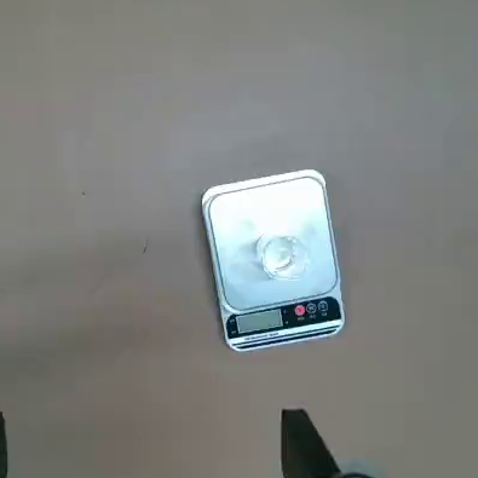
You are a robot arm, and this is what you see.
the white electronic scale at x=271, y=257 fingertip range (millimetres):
416
